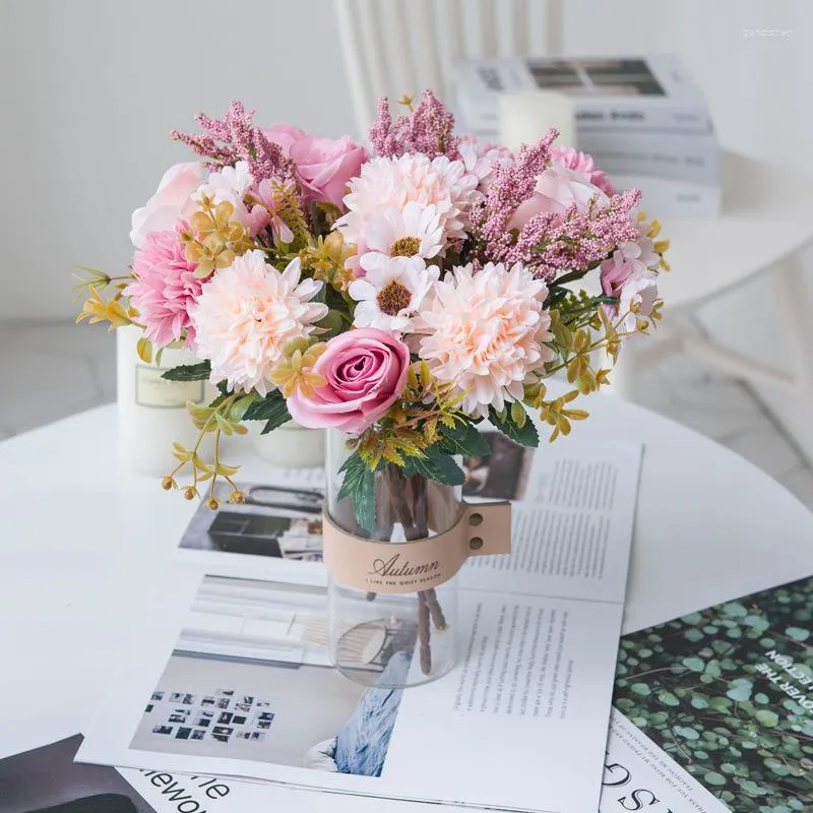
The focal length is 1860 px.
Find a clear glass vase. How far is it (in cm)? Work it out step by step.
Position in the image: (392, 617)
Edges: (386, 466), (398, 686)
Size in the image = sqrt((398 - 386)^2 + (686 - 466)^2) = 220 px
Real size ≈ 12.6 cm
Depth = focal length * real size / size in the image = 1860 * 12.6 / 220 = 106.5 cm
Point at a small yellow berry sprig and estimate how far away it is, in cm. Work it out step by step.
Position in the image: (192, 458)
Edges: (192, 499), (234, 392)
Size in the image = sqrt((234 - 192)^2 + (499 - 392)^2) = 115 px
Real size ≈ 5.9 cm
Depth = focal length * real size / size in the image = 1860 * 5.9 / 115 = 95.4 cm
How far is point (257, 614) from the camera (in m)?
1.118
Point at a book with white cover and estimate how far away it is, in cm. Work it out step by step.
Position in the image: (588, 89)
Edges: (454, 81), (704, 100)
Size in the image = sqrt((704 - 454)^2 + (100 - 81)^2) = 251 px
Real size ≈ 22.4 cm
Depth = focal length * real size / size in the image = 1860 * 22.4 / 251 = 166.0 cm
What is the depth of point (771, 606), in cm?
112.4
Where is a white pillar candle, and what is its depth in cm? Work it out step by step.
Position in the image: (153, 405)
Edges: (140, 330), (159, 475)
Size in the image = sqrt((159 - 140)^2 + (475 - 330)^2) = 146 px
Real size ≈ 9.7 cm
Depth = focal length * real size / size in the image = 1860 * 9.7 / 146 = 123.6 cm
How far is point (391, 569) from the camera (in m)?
1.024
